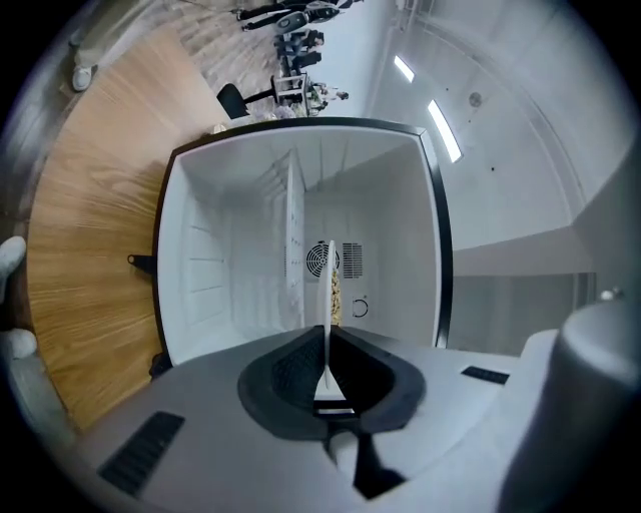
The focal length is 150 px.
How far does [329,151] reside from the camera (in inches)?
8.38

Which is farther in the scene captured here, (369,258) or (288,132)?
(369,258)

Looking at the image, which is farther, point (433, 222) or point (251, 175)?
point (251, 175)

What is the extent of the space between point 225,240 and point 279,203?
0.558 ft

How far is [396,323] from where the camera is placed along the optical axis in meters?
0.248

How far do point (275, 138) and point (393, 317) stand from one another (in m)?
0.361

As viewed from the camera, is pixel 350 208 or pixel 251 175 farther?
pixel 350 208

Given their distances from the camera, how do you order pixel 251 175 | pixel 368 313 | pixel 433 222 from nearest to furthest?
pixel 433 222 < pixel 251 175 < pixel 368 313

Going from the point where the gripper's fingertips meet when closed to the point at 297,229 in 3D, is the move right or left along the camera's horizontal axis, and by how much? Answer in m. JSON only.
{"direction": "left", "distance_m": 0.050}

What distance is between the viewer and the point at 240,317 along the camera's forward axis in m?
0.353

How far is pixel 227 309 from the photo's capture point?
34.7 cm

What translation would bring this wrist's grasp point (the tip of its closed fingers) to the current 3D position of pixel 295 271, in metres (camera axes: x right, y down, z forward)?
(-0.048, -0.028, 0.120)

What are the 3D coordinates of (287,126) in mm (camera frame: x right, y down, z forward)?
(-47, -177, 169)

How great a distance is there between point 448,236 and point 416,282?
0.075m

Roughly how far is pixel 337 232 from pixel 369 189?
0.127m

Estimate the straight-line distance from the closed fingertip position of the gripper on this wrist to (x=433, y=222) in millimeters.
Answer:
170

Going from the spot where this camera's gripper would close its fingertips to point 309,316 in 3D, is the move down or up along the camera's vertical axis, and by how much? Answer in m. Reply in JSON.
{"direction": "down", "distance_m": 0.093}

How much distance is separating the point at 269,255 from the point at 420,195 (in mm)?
329

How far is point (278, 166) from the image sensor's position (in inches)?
9.64

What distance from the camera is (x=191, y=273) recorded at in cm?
24.0

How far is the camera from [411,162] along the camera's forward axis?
18.2 centimetres

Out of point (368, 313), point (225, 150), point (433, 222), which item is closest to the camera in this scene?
point (433, 222)

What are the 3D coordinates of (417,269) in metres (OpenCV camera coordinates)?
(0.134, 0.020, 0.192)

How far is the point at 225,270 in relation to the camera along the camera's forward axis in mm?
351

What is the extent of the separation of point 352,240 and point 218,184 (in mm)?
328

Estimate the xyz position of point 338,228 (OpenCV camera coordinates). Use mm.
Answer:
(38, -62, 354)

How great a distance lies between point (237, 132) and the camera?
0.172 meters
